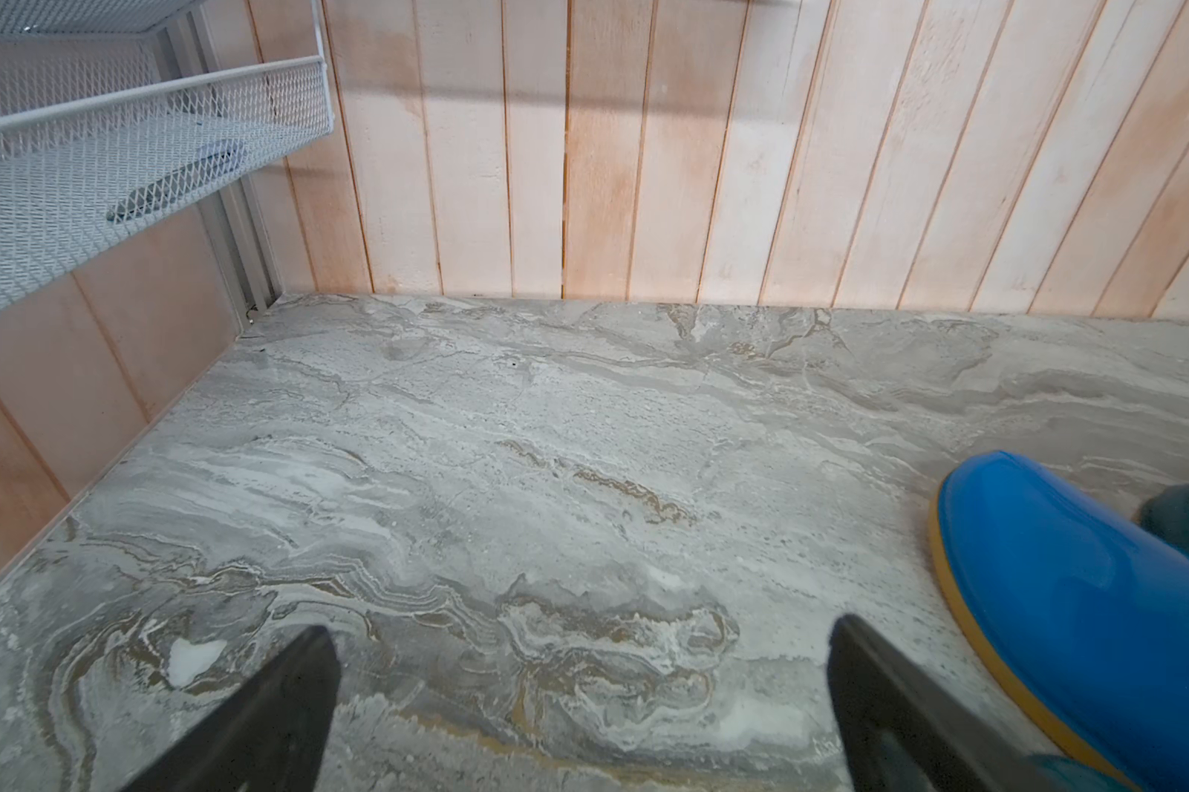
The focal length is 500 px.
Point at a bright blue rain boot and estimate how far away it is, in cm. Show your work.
Pixel: (1142, 651)
Opposite edges: (1069, 754), (1168, 545)
Apparent size = √((1168 − 1069)² + (754 − 545)²) = 231 px
True size ≈ 8.7 cm
Depth = focal length × true size ÷ apparent size = 500 × 8.7 ÷ 231 = 18.8 cm
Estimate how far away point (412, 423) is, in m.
0.310
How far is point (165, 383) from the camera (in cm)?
36.0
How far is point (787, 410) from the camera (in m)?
0.331
